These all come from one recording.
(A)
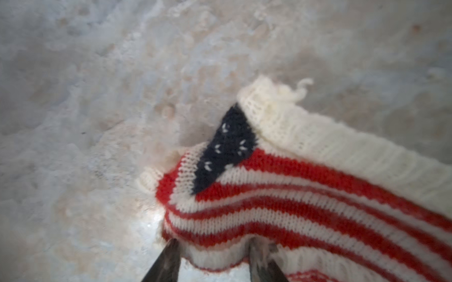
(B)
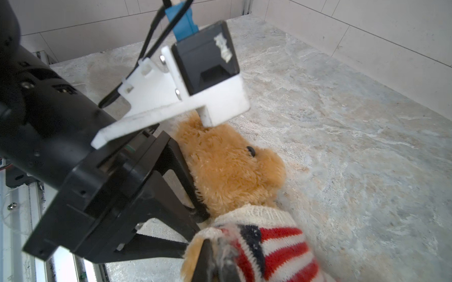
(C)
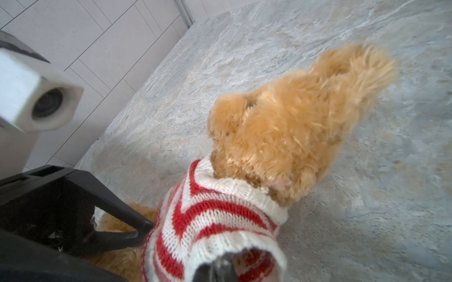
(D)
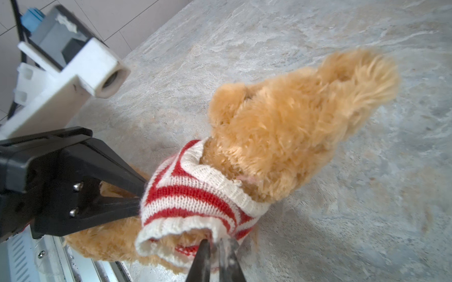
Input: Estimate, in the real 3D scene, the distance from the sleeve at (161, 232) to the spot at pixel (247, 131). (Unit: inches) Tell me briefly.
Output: Best guess: 3 inches.
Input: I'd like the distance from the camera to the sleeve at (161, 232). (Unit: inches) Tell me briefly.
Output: Maybe 4 inches.
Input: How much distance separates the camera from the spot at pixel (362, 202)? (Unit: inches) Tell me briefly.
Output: About 8 inches from the camera.
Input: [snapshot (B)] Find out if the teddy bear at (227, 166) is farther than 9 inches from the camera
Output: No
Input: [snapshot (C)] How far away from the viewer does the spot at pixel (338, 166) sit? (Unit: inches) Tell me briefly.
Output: Somewhere near 8 inches.
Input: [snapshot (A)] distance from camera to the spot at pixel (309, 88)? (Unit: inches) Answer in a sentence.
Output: The spot at pixel (309, 88) sits about 4 inches away.
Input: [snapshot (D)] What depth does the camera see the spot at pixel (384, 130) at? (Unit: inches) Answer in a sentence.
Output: It's about 9 inches away.
